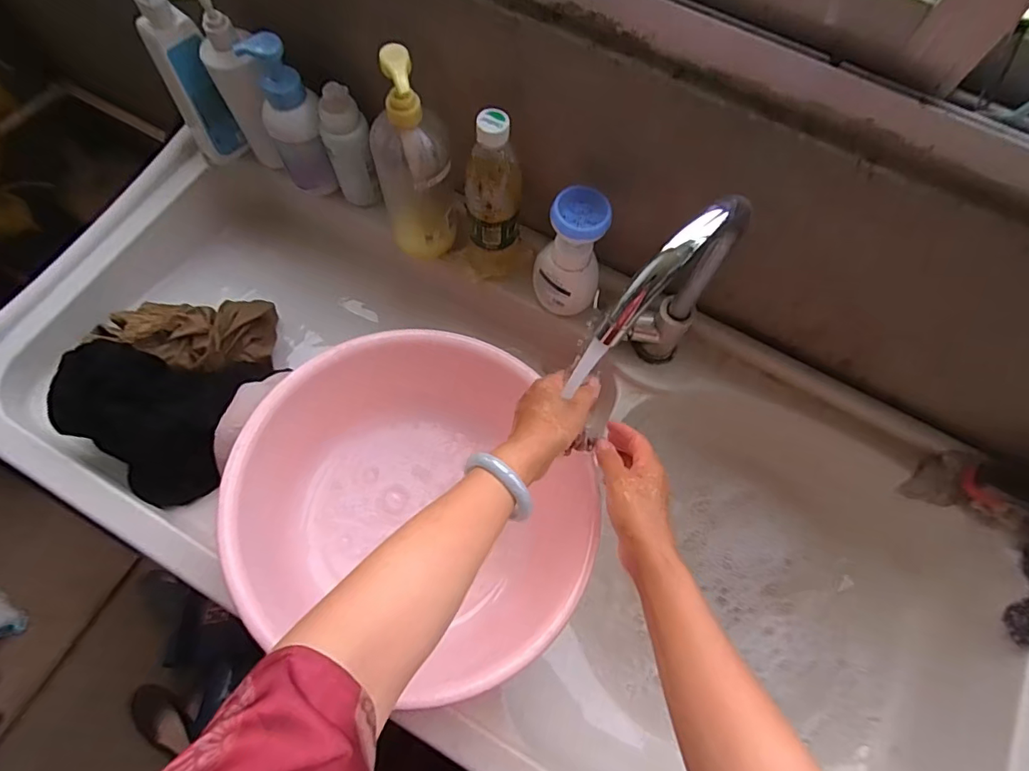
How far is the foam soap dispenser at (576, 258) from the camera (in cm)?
59.5
